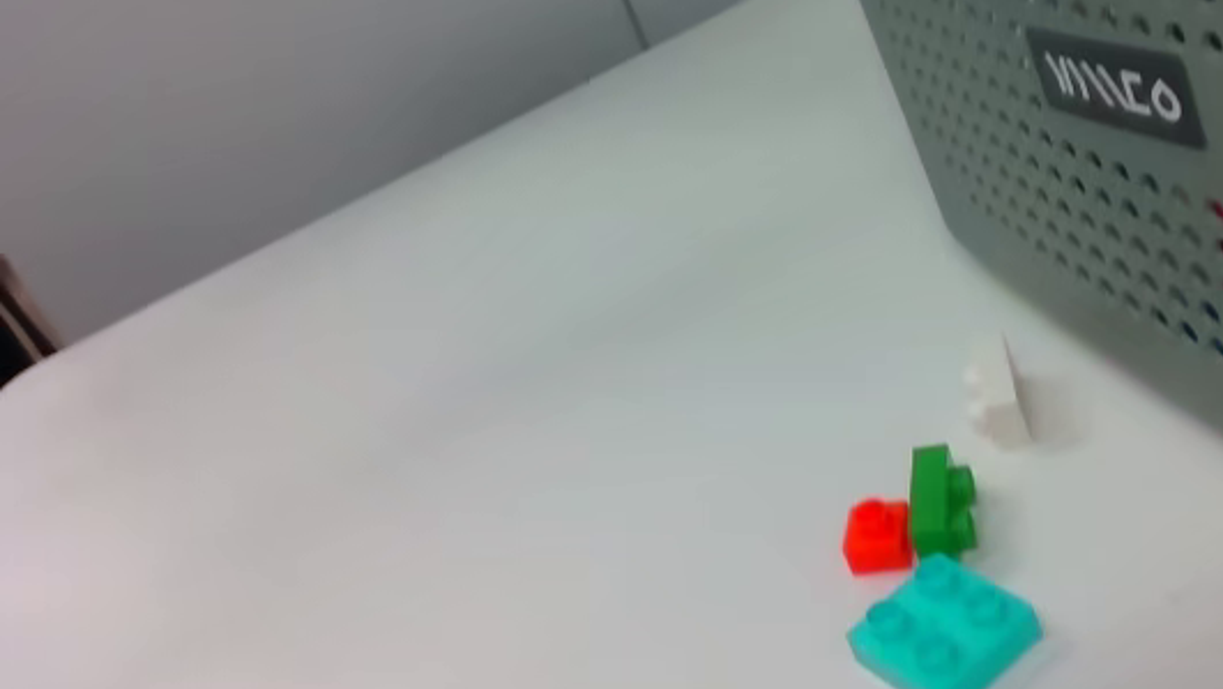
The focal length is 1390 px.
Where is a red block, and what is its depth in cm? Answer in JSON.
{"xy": [876, 535], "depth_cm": 34.5}
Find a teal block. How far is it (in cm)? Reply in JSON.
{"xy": [945, 632], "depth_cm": 31.1}
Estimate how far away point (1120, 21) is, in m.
0.285
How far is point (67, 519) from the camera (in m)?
0.526
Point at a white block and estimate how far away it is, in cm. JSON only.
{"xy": [996, 390], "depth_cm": 37.1}
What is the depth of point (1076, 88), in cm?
31.4
